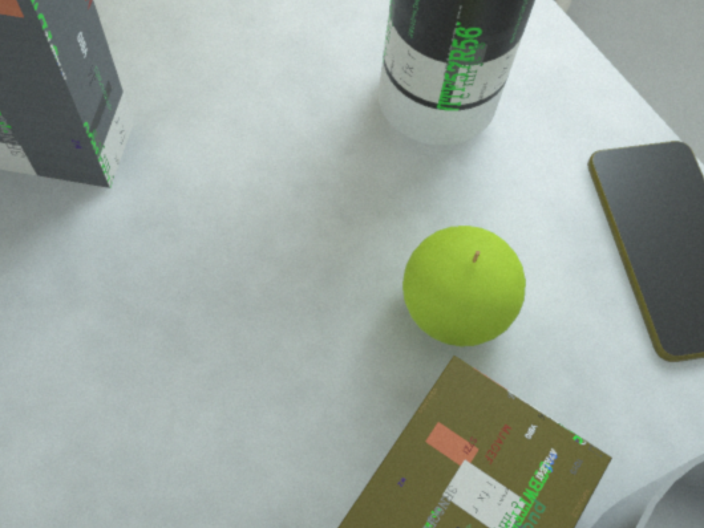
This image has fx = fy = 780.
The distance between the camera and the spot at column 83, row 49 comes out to 44.6 cm.
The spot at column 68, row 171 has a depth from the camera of 51.9 cm.
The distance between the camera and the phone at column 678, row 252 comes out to 52.2 cm.
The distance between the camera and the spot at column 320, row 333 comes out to 49.2 cm.
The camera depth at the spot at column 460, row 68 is 48.7 cm.
